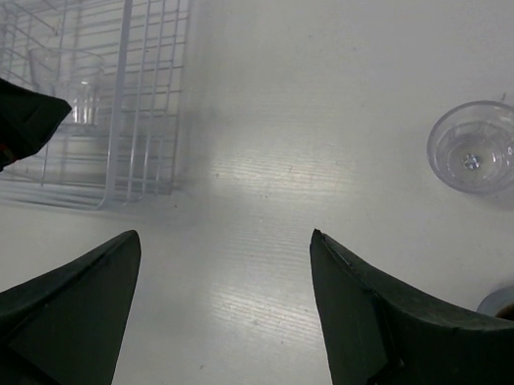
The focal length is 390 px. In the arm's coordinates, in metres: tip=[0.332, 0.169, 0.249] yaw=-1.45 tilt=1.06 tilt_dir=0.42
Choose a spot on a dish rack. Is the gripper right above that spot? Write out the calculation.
Dish rack: pixel (112, 170)
Spot straight below the gripper: (351, 237)
Offset right in the picture ≈ -0.189 m
Offset up in the picture ≈ 0.061 m
Picture right, in the arm's axes = (cos(yaw), sin(yaw)) = (cos(-1.45), sin(-1.45)) = (0.121, -0.993)
Picture up, in the arm's axes = (-sin(yaw), cos(yaw)) = (0.993, 0.121)
Move = offset right × picture right + offset up × picture up = -0.189 × (0.121, -0.993) + 0.061 × (0.993, 0.121) = (0.038, 0.195) m
Target = tip + move = (0.332, 0.169) + (0.038, 0.195) = (0.370, 0.364) m
Distance to move = √(0.038² + 0.195²) = 0.199 m
Lined up (within 0.02 m)? 0.199 ≥ 0.02, so no
